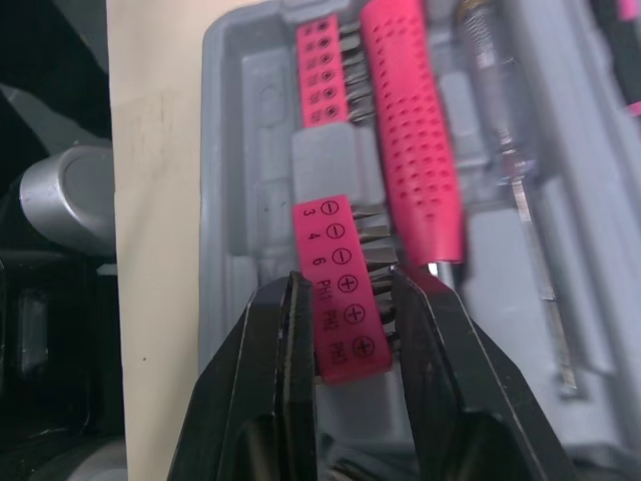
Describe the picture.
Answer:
A gripper's two dark fingers reach around a pink holder of screwdriver bits in a grey tool case, beside a pink-handled tool and a clear-handled screwdriver.
State how much farther from the camera the spot at (127, 390) is than the pink bit strip at (331, 252). Answer in a sentence.
Answer:
Along the depth axis, the spot at (127, 390) lies beyond the pink bit strip at (331, 252) by 2.7 cm.
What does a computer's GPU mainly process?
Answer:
Graphics and parallel computations
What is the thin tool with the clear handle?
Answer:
A screwdriver
Does the spot at (518, 384) fall at a range of less than 3 cm from the camera?
Answer:
No
Which is closer to where the photo was taken from, the spot at (583, 68) or the spot at (163, 30)? Answer in a sentence.
Answer:
Of the two, the spot at (583, 68) and the spot at (163, 30), the one nearest the camera is the spot at (583, 68).
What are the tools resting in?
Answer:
A grey molded plastic tray
